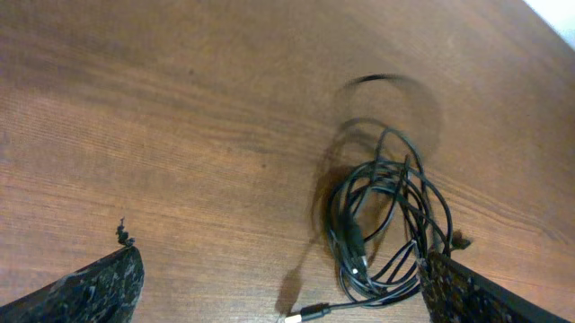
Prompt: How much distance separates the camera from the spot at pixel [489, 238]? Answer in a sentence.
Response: In this image, the depth of the spot at pixel [489, 238] is roughly 37.7 cm.

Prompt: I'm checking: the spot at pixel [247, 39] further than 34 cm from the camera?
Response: no

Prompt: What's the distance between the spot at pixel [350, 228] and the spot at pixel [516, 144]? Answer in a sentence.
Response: Taking depth into account, the spot at pixel [350, 228] and the spot at pixel [516, 144] are 36.7 cm apart.

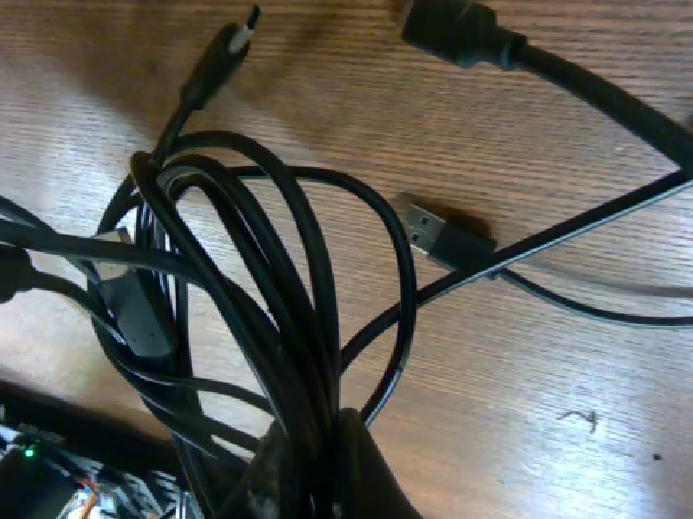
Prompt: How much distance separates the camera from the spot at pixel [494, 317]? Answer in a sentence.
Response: In this image, the depth of the spot at pixel [494, 317] is roughly 17.3 cm.

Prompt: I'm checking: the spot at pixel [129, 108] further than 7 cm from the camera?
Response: yes

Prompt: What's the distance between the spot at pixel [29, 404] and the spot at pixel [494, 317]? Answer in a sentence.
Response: Taking depth into account, the spot at pixel [29, 404] and the spot at pixel [494, 317] are 39.8 cm apart.

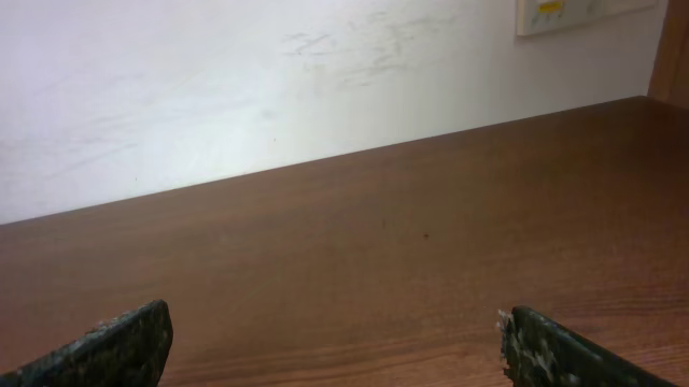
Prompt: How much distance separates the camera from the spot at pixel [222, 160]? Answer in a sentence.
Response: In this image, the depth of the spot at pixel [222, 160] is roughly 62.2 cm.

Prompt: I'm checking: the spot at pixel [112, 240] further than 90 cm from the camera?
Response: no

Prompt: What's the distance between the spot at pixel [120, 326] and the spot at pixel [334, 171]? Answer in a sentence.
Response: Taking depth into account, the spot at pixel [120, 326] and the spot at pixel [334, 171] are 50.8 cm apart.

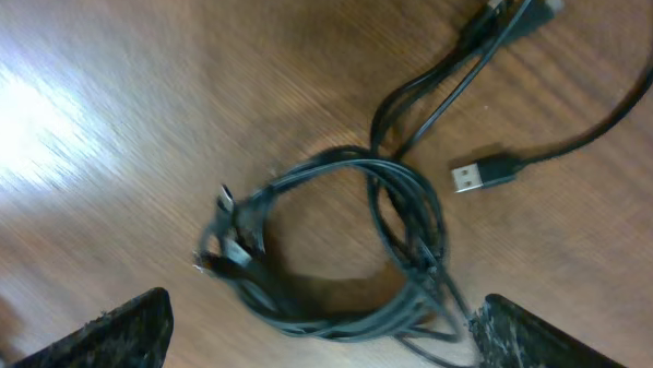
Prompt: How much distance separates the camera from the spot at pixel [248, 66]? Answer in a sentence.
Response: In this image, the depth of the spot at pixel [248, 66] is roughly 20.1 cm.

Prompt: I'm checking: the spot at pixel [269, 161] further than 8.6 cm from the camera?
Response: yes

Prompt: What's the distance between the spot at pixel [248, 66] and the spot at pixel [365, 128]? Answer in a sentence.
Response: Taking depth into account, the spot at pixel [248, 66] and the spot at pixel [365, 128] are 7.6 cm apart.

